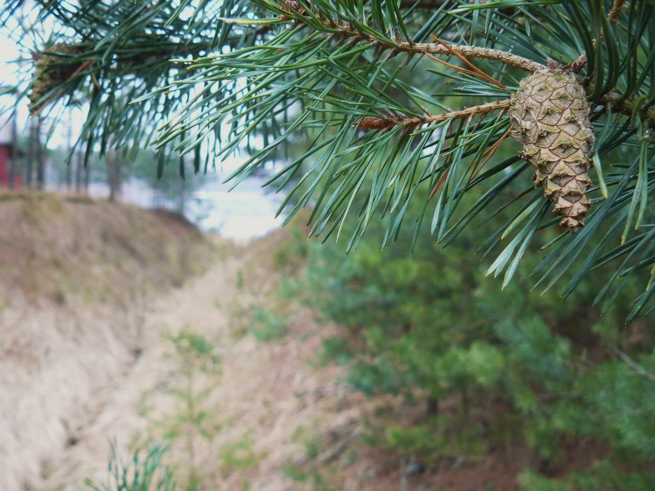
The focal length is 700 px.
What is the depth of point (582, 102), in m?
0.210
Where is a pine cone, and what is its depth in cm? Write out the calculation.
Location: (555, 139)
Opposite edges: (541, 71), (575, 230)
Apparent size = sqrt((575 - 541)**2 + (230 - 71)**2) = 163 px
Actual size ~ 4.8 cm
Distance = focal length * actual size / apparent size = 700 * 4.8 / 163 = 20.6 cm
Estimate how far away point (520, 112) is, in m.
0.212
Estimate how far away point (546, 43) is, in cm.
22.8
